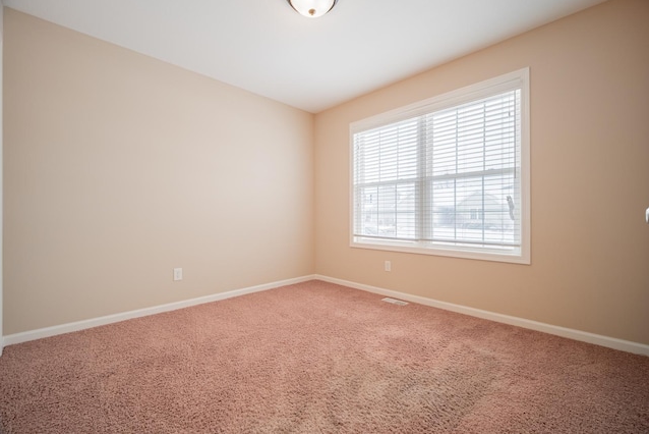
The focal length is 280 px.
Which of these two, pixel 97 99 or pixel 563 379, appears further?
pixel 97 99

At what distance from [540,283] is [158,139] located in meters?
3.71

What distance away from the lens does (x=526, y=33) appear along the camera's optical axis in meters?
2.40

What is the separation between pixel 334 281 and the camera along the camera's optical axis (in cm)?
406

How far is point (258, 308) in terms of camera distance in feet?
9.78

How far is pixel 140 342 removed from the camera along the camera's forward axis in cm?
215

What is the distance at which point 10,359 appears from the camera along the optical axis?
1.88 metres

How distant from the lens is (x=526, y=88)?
2.39 meters

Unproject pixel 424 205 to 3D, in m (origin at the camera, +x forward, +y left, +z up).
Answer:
(3.14, -1.11, 0.13)

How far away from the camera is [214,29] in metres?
2.36

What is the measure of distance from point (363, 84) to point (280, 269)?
259cm

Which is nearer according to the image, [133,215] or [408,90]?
[133,215]

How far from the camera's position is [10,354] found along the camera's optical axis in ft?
6.40

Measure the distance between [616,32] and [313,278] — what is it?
392 cm

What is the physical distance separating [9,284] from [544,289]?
4.14 meters

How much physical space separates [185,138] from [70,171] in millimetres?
1019

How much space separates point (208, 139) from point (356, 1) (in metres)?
2.02

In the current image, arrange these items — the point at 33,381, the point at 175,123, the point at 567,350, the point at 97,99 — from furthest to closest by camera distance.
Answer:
1. the point at 175,123
2. the point at 97,99
3. the point at 567,350
4. the point at 33,381

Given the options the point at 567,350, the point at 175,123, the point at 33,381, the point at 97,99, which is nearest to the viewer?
the point at 33,381

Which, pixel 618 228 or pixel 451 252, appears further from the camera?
pixel 451 252

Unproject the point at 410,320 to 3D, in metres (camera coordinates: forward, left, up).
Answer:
(2.62, -0.79, -0.95)

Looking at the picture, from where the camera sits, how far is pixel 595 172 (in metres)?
2.10

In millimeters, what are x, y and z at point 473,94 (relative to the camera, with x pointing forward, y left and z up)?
(2719, -1426, 1173)
